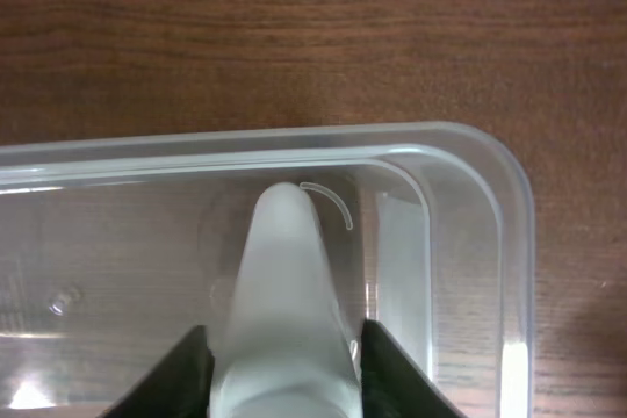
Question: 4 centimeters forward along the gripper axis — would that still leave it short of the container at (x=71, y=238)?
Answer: yes

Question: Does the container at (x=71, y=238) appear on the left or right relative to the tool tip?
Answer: Left.

